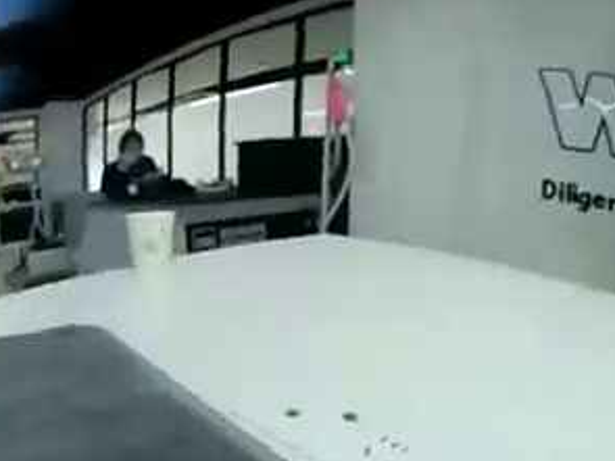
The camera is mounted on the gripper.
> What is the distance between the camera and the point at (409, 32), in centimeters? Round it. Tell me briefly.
The point at (409, 32) is at a depth of 244 cm.
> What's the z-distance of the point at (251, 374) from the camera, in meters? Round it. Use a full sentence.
The point at (251, 374) lies at roughly 0.29 m from the camera.
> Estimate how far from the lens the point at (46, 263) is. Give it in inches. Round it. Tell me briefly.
The point at (46, 263) sits 157 in from the camera.
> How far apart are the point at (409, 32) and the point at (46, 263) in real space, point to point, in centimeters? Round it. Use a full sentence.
The direct distance between the point at (409, 32) and the point at (46, 263) works out to 388 cm.
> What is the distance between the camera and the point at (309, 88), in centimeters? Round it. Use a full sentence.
The distance between the lens and the point at (309, 88) is 377 cm.
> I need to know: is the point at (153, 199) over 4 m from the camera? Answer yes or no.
no
